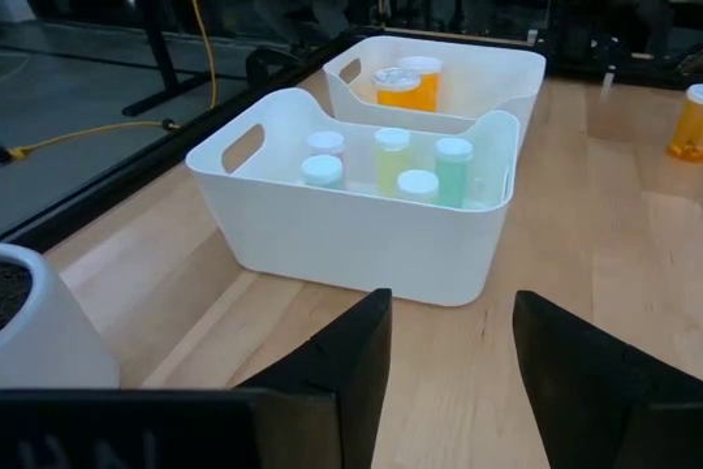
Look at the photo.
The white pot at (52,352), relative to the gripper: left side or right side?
Left
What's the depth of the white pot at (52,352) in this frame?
Roughly 0.172 m
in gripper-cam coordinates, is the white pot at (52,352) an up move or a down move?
Down
